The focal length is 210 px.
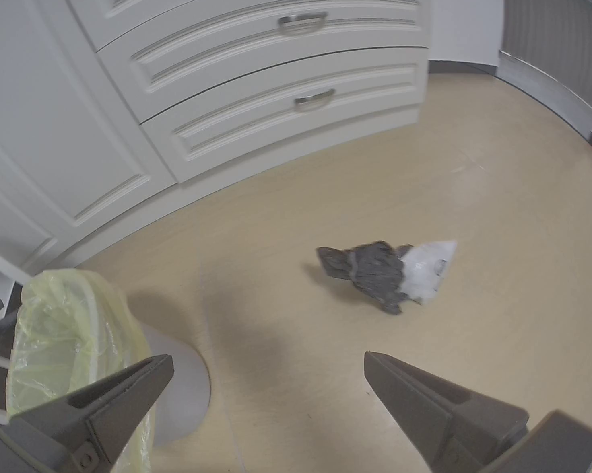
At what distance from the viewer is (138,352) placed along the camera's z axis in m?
0.132

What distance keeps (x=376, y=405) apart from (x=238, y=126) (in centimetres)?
59.9

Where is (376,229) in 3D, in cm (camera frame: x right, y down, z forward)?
(16.4, -1.6, 41.7)

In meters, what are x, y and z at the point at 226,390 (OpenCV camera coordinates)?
(-0.105, 0.247, 0.269)

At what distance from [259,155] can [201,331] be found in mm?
455

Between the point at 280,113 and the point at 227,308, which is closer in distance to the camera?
the point at 227,308

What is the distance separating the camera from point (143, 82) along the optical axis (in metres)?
0.288

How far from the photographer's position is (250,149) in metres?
0.509

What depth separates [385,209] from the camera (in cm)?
44.3

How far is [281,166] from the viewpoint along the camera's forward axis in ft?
1.936

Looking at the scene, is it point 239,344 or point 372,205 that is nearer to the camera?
point 239,344

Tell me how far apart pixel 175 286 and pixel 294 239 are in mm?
280

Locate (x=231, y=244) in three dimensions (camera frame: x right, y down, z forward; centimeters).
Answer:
(-14.3, 1.7, 44.7)

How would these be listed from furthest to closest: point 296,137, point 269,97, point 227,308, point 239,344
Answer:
1. point 296,137
2. point 269,97
3. point 227,308
4. point 239,344

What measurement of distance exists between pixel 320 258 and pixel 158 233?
478mm

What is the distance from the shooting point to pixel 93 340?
0.331ft

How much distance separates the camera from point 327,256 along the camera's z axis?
29.1cm

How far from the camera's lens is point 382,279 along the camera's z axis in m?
0.247

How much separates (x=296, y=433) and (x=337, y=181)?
1.695 feet

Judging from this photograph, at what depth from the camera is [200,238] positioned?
1.552 ft

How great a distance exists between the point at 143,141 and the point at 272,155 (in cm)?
33.1

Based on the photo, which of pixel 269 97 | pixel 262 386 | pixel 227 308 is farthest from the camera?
pixel 269 97

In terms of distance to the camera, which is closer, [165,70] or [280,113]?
[165,70]
